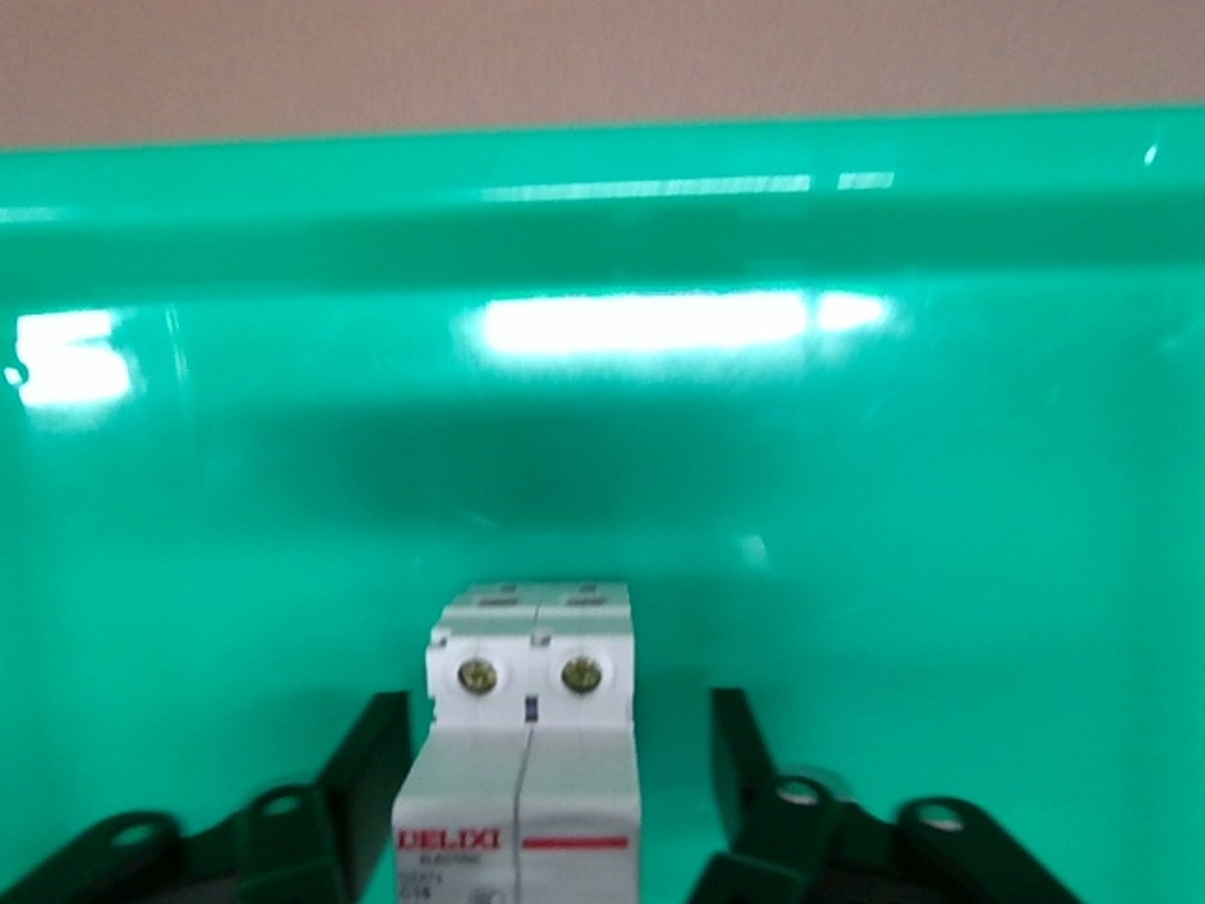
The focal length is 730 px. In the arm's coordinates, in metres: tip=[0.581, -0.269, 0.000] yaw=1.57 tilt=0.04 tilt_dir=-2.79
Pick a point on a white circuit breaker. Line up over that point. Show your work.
White circuit breaker: pixel (528, 744)
Where the gripper would land: (558, 720)
Error right in the image ≈ -0.002 m
Error up in the image ≈ 0.014 m (measured in the arm's xy plane; from this camera angle, the point appears below the landing spot)
Image right, in the arm's axes = (cos(yaw), sin(yaw)) = (cos(1.57), sin(1.57)) = (0.001, 1.000)
Image up, in the arm's axes = (-sin(yaw), cos(yaw)) = (-1.000, 0.001)
Move = error right × image right + error up × image up = -0.002 × (0.001, 1.000) + 0.014 × (-1.000, 0.001) = (-0.014, -0.002) m
Target = tip + move = (0.581, -0.269) + (-0.014, -0.002) = (0.567, -0.271) m
Distance to move = √((-0.014)² + (-0.002)²) = 0.014 m
Lined up to begin with (within 0.02 m)? 0.014 < 0.02, so yes
